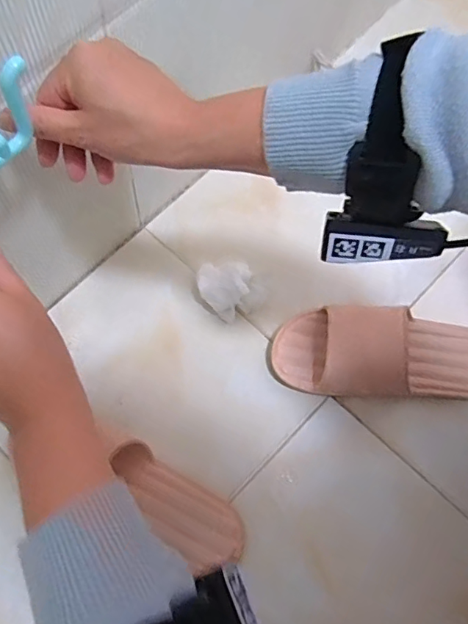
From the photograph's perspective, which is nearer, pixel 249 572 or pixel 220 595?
pixel 220 595

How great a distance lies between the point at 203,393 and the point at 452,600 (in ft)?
1.037

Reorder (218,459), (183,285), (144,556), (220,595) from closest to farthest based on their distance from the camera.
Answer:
(144,556) < (220,595) < (218,459) < (183,285)

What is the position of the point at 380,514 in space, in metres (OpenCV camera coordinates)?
(0.151, 0.213, 0.537)

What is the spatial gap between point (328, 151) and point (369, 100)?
0.031m

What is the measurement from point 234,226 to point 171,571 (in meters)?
0.470

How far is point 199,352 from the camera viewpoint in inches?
22.58

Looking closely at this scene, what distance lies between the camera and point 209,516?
50.2 cm

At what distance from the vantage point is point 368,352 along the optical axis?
53.4 centimetres

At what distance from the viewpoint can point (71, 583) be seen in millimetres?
212

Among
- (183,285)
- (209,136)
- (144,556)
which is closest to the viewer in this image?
(144,556)

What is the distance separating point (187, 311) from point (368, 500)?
285 mm

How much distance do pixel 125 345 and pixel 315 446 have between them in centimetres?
24.2

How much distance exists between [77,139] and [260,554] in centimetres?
41.6

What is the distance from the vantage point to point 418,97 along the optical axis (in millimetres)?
258

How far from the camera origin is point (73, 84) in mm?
307

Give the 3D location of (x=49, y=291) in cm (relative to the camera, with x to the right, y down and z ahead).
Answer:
(-22.2, -2.4, 57.7)

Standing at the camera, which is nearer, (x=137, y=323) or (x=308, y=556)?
(x=308, y=556)

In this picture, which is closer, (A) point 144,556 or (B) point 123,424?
(A) point 144,556

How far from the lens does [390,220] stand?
1.046ft

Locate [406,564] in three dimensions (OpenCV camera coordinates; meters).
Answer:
(0.171, 0.256, 0.517)

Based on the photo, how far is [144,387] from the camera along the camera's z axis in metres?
0.551

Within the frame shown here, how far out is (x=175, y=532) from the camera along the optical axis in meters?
0.493
